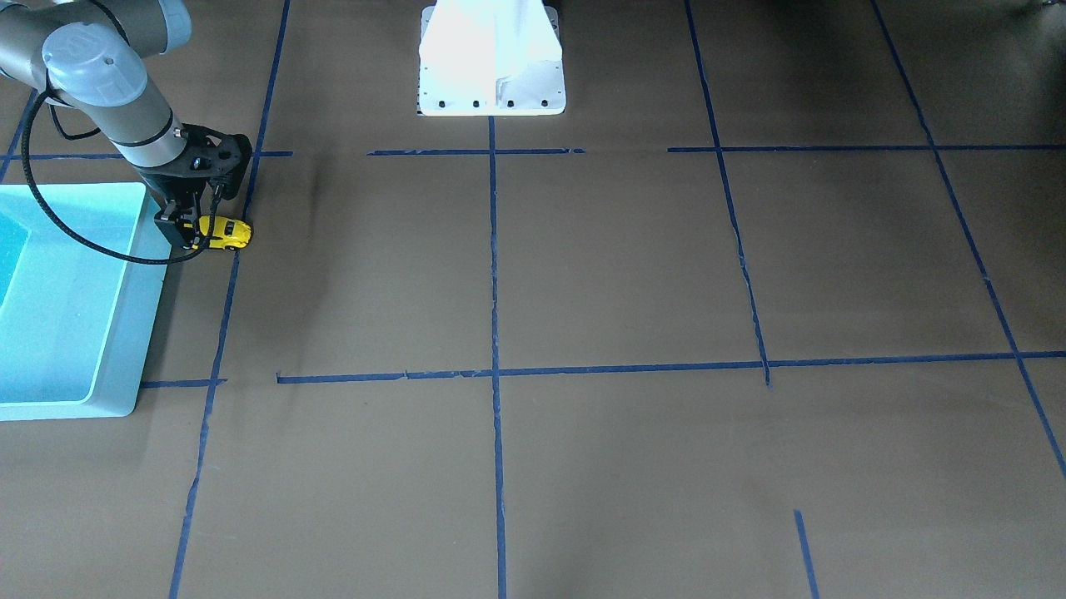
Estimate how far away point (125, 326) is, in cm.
76.7
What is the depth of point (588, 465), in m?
0.785
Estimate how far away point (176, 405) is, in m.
0.794
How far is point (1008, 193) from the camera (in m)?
1.014
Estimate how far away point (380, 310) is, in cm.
86.6
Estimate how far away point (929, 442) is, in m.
0.820
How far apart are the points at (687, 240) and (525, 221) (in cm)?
26.6
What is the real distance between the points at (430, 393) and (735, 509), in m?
0.445
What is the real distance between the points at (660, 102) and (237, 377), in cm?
84.5
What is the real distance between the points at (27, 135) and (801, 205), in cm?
131.0
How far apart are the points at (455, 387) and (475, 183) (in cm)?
35.3
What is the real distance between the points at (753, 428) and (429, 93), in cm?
77.0
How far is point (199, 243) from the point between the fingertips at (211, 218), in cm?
5.9
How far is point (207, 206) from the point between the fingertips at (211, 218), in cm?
8.4
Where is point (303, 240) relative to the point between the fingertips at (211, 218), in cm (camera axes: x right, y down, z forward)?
11.8, 2.8, 4.7
